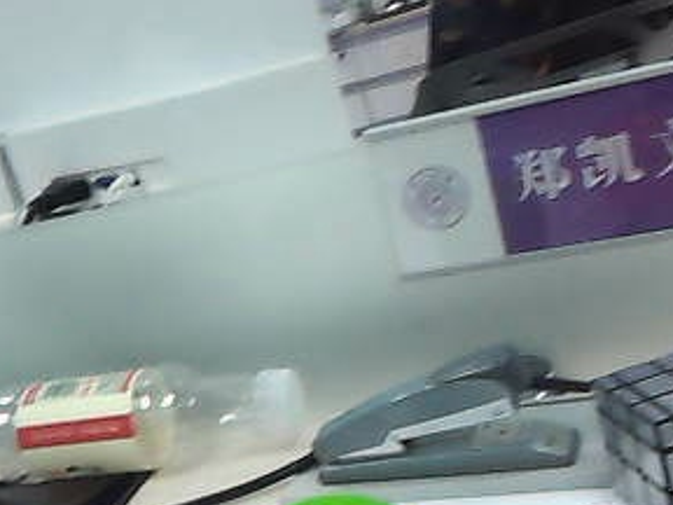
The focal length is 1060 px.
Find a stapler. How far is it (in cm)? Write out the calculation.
Location: (447, 424)
Edges: (440, 367), (448, 474)
Apparent size = √((448 − 440)² + (474 − 367)²) = 107 px
Physical size ≈ 5.5 cm
Depth = focal length × physical size / apparent size = 1060 × 5.5 / 107 = 54.5 cm
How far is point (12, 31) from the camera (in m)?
0.854
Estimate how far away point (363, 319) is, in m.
0.634
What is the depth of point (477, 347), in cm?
61.3
